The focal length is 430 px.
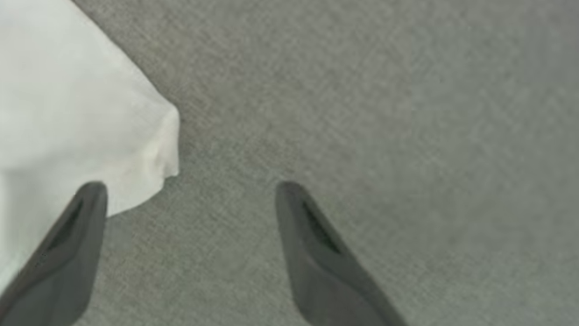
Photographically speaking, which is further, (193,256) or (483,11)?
(483,11)

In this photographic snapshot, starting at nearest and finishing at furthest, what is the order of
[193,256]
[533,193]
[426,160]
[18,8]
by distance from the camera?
1. [18,8]
2. [193,256]
3. [426,160]
4. [533,193]

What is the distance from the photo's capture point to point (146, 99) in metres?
0.137

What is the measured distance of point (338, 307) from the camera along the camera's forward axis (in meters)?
0.079

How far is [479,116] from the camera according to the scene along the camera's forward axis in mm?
190

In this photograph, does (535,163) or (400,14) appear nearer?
(400,14)

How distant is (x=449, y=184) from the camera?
189 mm

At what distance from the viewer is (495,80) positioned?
191 mm

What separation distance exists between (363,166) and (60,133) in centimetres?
11.2

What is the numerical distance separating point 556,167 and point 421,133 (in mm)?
67

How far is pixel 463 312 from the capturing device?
202 millimetres

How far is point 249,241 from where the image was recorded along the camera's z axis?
16.3 centimetres

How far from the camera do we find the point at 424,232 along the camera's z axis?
0.619 ft

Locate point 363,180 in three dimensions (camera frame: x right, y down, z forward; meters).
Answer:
(0.027, 0.007, 0.176)

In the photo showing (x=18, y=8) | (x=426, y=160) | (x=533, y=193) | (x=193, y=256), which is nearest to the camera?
(x=18, y=8)

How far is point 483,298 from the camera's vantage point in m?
0.204

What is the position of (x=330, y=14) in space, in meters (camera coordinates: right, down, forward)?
(0.014, -0.054, 0.162)

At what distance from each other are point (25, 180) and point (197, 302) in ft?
0.257

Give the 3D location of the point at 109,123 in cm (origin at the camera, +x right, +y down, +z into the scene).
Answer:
(-5.9, -1.4, 13.3)

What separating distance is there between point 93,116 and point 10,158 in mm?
30

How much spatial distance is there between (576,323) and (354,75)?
163 millimetres

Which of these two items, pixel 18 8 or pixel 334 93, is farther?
pixel 334 93

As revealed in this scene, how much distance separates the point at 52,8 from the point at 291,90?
87 millimetres
